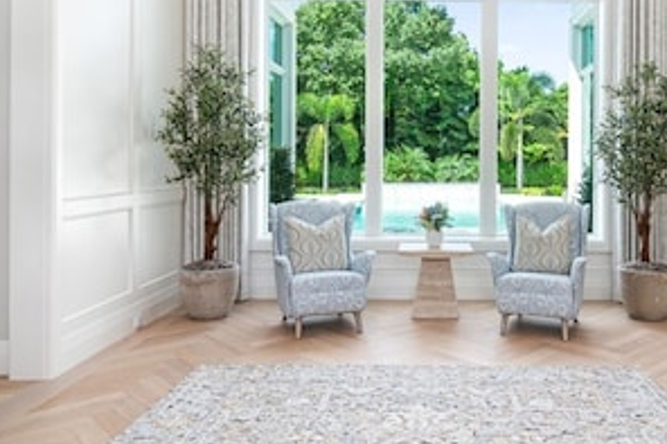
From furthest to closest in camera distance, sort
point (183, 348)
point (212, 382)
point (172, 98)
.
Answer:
point (172, 98), point (183, 348), point (212, 382)

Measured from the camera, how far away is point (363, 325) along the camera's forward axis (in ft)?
17.4

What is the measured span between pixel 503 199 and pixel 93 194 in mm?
3457

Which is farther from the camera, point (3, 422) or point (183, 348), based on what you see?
point (183, 348)

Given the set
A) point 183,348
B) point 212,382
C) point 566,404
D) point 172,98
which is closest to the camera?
point 566,404

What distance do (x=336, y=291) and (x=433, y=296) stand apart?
85 centimetres

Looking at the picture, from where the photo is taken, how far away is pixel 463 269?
241 inches

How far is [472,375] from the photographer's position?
13.1ft

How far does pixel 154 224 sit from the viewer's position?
18.7ft

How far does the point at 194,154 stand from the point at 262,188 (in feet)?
3.53

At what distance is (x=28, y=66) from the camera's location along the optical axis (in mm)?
4132

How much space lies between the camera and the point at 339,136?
651 centimetres

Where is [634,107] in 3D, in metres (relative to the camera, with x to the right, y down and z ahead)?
(2.33, -0.89, 5.05)

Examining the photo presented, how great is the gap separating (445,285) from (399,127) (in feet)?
5.51

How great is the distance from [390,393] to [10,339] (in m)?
2.17

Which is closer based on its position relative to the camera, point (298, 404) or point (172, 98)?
point (298, 404)

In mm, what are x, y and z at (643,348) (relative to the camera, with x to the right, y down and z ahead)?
(2058, 838, 4422)

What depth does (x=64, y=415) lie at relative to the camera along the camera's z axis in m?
3.65

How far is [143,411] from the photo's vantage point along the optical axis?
144 inches

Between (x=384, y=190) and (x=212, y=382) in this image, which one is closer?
(x=212, y=382)

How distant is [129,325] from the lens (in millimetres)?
5232

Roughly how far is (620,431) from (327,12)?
4.64 meters

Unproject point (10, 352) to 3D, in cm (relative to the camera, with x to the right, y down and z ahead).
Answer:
(-176, 71, 427)
